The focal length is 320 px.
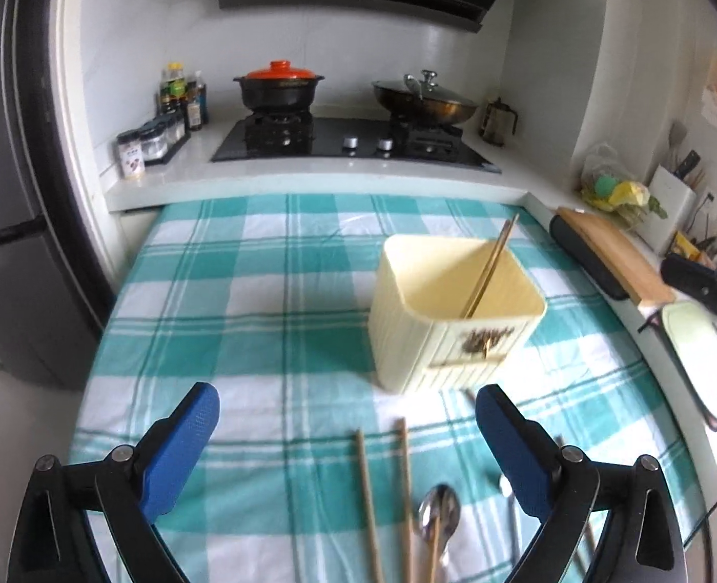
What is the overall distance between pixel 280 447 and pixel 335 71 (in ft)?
3.737

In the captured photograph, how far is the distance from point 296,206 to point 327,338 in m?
0.323

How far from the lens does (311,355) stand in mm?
366

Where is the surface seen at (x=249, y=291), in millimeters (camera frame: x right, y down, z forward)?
(-153, 0, 430)

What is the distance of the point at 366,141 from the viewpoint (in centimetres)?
78.6

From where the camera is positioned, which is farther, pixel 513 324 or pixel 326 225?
pixel 326 225

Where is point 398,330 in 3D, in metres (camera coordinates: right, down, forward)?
(0.037, 0.036, 0.285)

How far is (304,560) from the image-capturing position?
19.9 centimetres

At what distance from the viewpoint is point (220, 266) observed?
1.519 ft

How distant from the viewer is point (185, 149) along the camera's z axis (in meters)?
0.704

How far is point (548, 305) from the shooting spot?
1.583 feet

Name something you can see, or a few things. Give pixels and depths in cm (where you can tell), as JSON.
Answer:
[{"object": "metal spoon", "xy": [439, 509], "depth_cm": 23.3}, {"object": "teal-and-white checked cloth", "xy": [256, 285], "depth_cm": 43.9}, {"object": "cream holder", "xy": [450, 316]}]

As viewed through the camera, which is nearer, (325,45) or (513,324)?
(513,324)

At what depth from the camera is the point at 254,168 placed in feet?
2.012

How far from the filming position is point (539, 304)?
29.6 cm

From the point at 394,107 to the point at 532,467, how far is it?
902 mm

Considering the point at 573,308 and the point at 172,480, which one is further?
the point at 573,308

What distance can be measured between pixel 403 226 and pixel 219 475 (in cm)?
51.3
